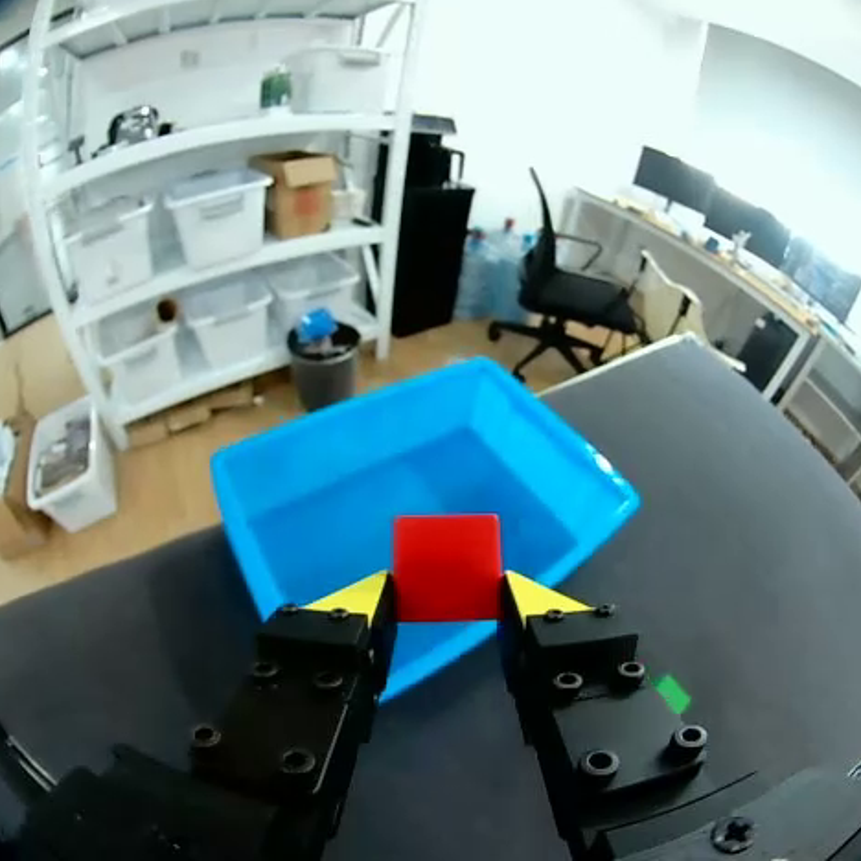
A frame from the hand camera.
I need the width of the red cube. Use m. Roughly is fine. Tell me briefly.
Something like 0.03 m.
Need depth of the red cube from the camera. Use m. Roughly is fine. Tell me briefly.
I'd estimate 0.12 m.
